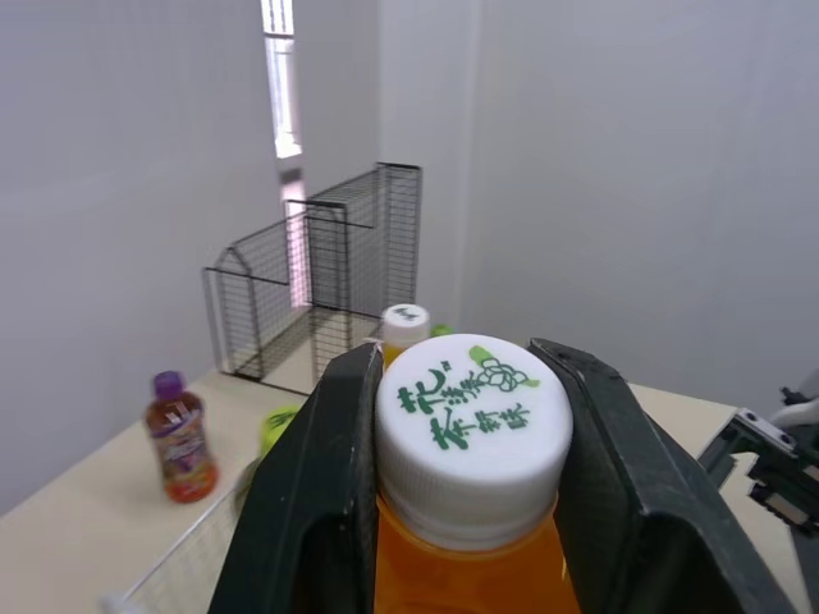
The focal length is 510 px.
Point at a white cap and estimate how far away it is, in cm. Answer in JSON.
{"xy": [474, 415], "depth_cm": 7.5}
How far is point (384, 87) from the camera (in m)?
0.94
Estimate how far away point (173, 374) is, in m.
0.53
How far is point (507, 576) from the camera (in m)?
0.08
